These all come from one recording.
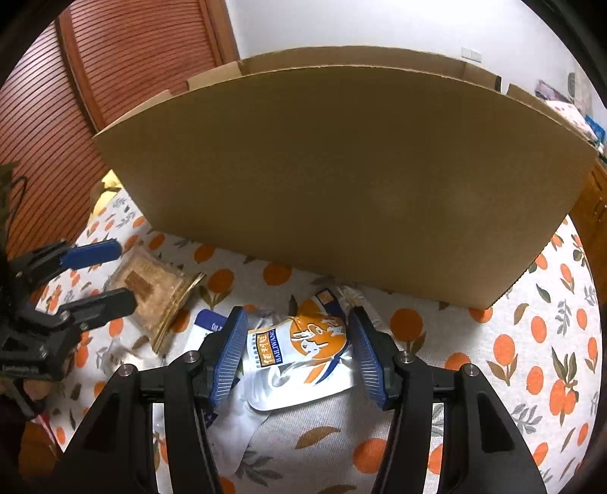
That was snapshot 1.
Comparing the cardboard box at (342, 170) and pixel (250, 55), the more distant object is pixel (250, 55).
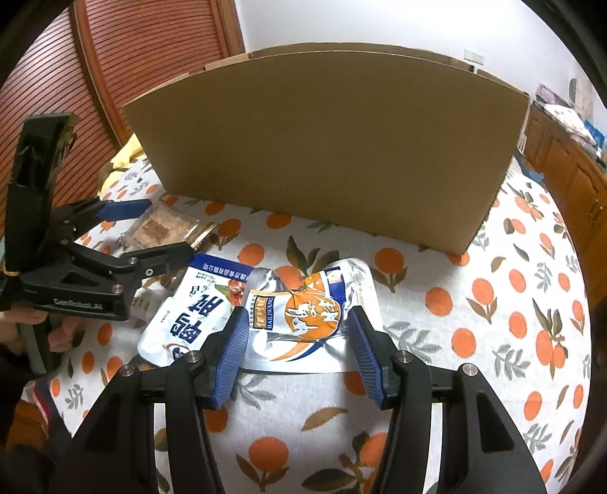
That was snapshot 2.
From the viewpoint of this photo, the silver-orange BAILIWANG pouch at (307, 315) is 126 millimeters away.
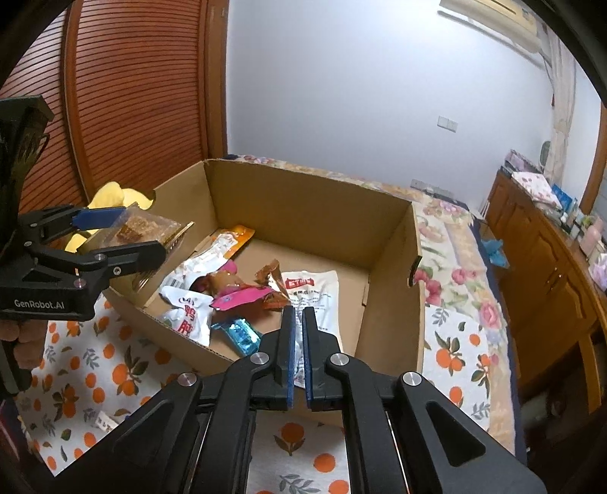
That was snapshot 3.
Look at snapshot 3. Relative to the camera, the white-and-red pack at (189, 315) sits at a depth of 233 millimeters.
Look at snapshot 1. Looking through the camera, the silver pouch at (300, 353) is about 108 millimeters away.
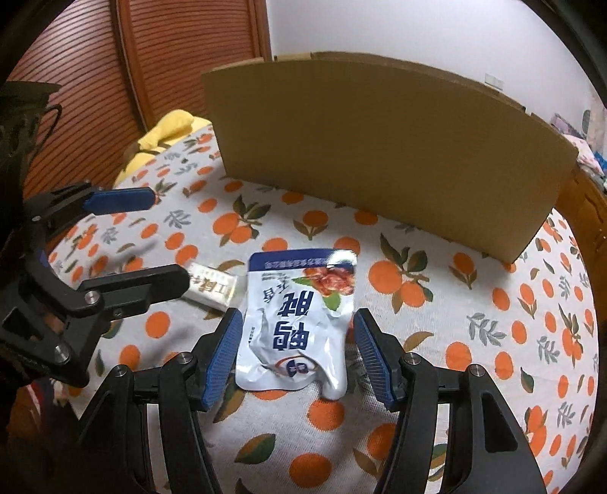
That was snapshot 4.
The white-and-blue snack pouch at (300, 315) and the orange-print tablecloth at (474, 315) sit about 123 millimeters from each other.
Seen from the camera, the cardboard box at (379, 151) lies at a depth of 146 millimeters.
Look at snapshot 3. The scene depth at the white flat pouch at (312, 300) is 279 millimeters.
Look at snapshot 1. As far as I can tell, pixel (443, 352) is 107 millimeters from the camera.
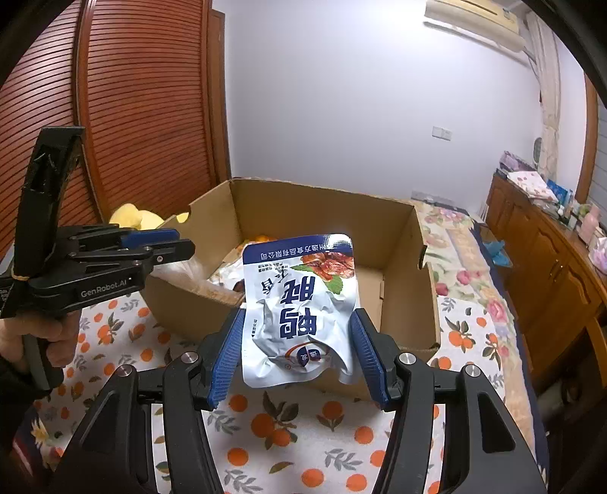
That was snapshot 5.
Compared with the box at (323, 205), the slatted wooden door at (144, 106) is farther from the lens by 303 millimeters.
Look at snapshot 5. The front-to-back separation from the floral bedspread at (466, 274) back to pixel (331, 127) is 1030 millimeters.
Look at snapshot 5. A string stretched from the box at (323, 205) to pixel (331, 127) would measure 1770 millimeters.
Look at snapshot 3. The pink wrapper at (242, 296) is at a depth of 226 millimeters.
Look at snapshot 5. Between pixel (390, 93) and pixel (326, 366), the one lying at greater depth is pixel (390, 93).
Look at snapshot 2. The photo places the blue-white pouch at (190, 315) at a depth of 131 millimeters.
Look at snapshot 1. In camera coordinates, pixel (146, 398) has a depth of 61 millimeters.
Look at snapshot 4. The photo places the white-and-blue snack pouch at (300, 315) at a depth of 118 millimeters.
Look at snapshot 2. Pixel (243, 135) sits 137 millimeters from the camera.
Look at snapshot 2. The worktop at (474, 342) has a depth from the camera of 105 millimeters.
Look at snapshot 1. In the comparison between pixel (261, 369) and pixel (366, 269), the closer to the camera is pixel (261, 369).
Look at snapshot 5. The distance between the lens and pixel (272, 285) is 128 millimeters.
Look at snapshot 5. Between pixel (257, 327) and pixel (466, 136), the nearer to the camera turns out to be pixel (257, 327).
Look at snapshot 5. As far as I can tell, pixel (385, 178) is 1907 millimeters from the camera.
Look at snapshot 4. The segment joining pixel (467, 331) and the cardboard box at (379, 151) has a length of 137 millimeters.
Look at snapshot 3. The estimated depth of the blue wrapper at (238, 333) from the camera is 227 millimeters.
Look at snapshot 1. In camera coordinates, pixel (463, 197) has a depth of 67 millimeters.
